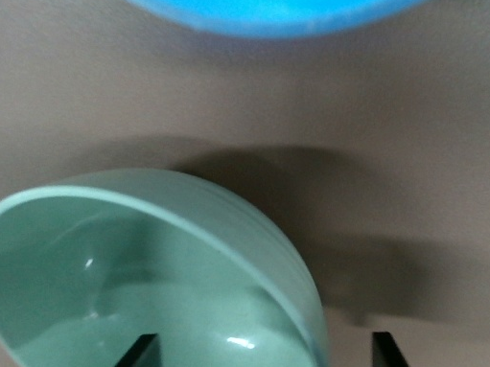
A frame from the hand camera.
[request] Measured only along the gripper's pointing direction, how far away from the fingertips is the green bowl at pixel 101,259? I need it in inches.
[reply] 0.7 inches.
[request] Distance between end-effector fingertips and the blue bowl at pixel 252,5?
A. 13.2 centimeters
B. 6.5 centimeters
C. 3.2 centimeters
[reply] A. 13.2 centimeters
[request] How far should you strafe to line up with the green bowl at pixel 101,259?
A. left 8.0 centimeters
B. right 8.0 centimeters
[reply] A. left 8.0 centimeters
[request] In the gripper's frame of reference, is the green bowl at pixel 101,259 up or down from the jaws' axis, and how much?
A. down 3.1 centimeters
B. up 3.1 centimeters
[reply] B. up 3.1 centimeters
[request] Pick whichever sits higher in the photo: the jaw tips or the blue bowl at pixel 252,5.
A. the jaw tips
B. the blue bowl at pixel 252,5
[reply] B. the blue bowl at pixel 252,5
